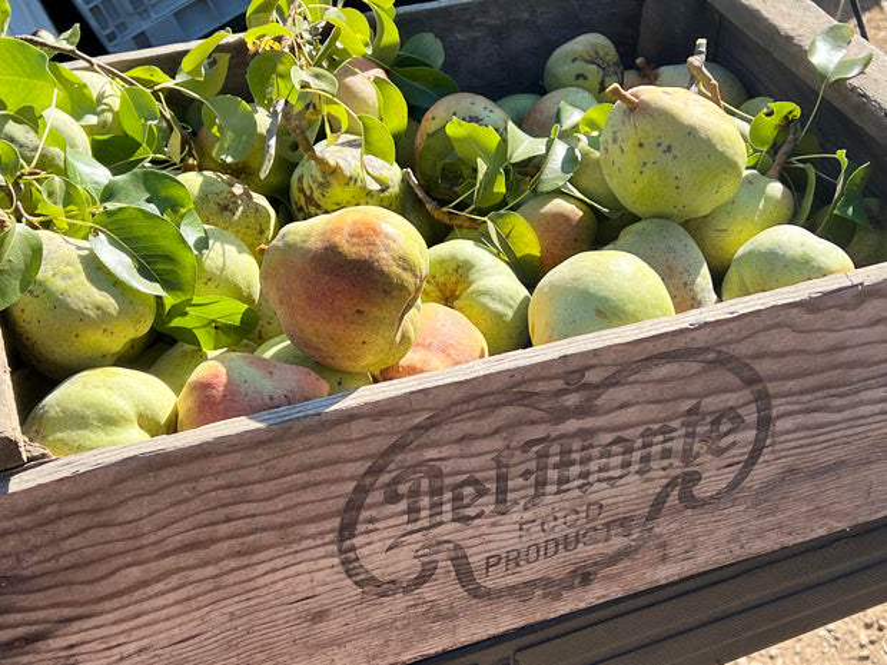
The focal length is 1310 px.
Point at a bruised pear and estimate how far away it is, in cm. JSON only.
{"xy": [348, 286], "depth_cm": 63.4}
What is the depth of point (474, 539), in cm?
67.7
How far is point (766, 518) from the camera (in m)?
0.749
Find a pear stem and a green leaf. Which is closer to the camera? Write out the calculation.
Pear stem: at (784, 152), depth ≈ 85.1 cm
Green leaf: at (145, 252), depth ≈ 68.0 cm
Depths: 68.0 < 85.1
Closer: green leaf
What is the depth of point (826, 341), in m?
0.682
